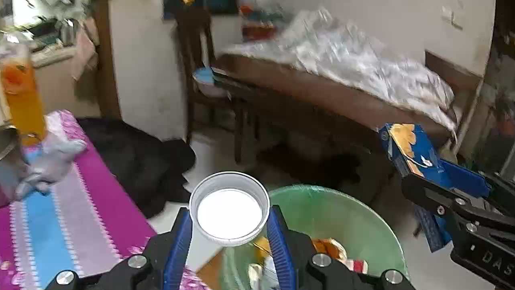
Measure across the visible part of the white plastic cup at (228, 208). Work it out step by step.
True size: about 4.1 cm
Edges: (220, 245), (238, 171)
Size in pixels = sqrt((238 - 220)^2 + (245 - 171)^2) = 76 px
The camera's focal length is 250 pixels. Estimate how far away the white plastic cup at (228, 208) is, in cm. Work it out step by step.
Distance = focal length * true size / size in pixels = 250 * 4.1 / 76 = 13.5 cm
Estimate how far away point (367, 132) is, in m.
0.551
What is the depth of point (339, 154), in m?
1.340
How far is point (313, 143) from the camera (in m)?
1.251
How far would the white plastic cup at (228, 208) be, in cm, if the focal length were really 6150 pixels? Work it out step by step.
Distance = focal length * true size / size in pixels = 6150 * 4.1 / 76 = 331.8 cm
